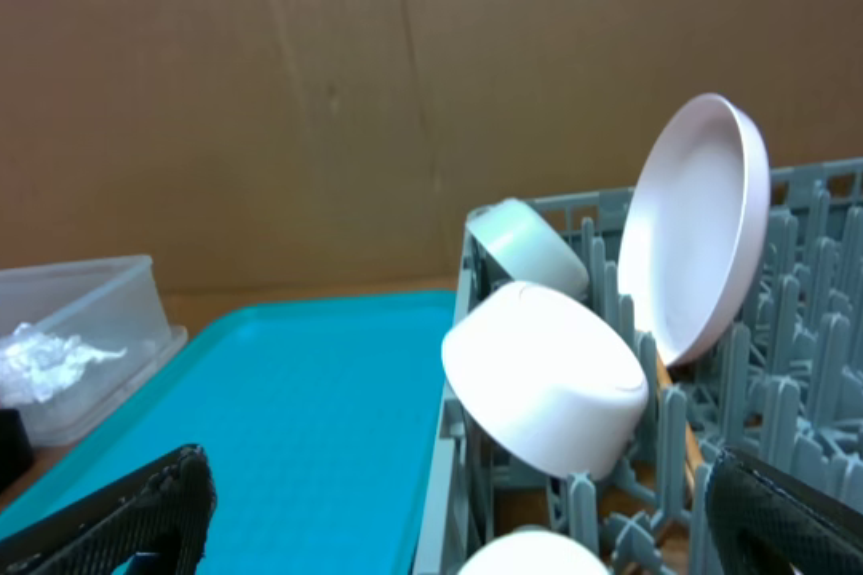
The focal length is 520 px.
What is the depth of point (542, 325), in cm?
26.2
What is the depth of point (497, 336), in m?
0.26
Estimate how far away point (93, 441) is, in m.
0.42
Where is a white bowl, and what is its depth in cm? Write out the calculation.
Position in the image: (542, 366)
Edges: (476, 306), (621, 451)
Size in pixels = sqrt((621 - 476)^2 + (451 - 306)^2) = 205 px
True size: about 10.3 cm
Depth = focal length * true size / size in pixels = 520 * 10.3 / 205 = 26.1 cm
